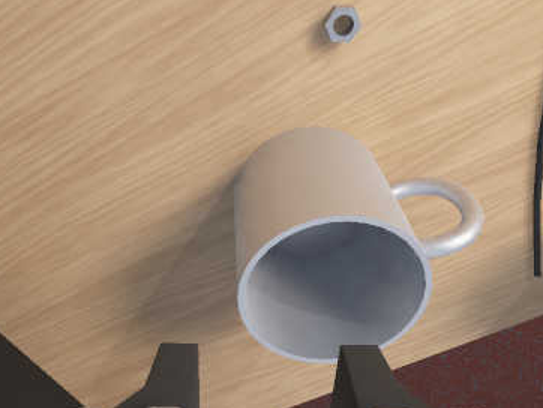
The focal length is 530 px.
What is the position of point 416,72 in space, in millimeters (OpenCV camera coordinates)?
(77, -70, 300)

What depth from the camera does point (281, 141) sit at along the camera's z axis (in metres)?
0.302

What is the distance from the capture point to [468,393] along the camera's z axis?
1.903 metres

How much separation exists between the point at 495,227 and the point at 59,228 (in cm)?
28.1

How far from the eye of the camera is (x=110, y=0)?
0.872 feet

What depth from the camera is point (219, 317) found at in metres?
0.381

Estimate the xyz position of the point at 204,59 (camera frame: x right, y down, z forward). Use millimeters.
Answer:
(-36, -76, 285)

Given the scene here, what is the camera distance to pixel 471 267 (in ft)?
1.228

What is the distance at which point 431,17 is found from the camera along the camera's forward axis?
285mm

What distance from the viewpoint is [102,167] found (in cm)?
31.2

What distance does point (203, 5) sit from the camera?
271 mm
